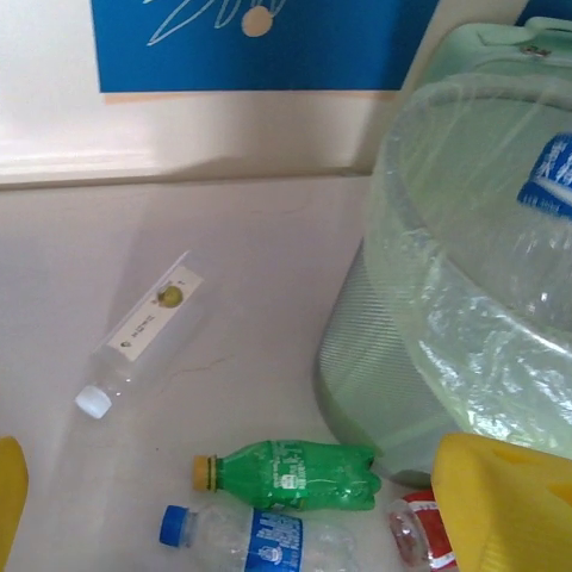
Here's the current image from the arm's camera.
Which way the blue-capped bottle @ 256,542 moves to reach the bin @ 459,310, left or right in the image: right.
Moving the green bottle @ 286,471 over to the bin @ 459,310 requires a horizontal shift in the frame to the right.
best vertical move in the frame to get away from the blue-capped bottle @ 256,542: up
Pushing the bin @ 459,310 to the blue-capped bottle @ 256,542 moves it, in depth from the camera, farther
toward the green bottle @ 286,471, the camera-relative depth direction for the bin @ 459,310: farther
In image terms, the vertical direction the bin @ 459,310 must move to reach the green bottle @ 286,471 is down.
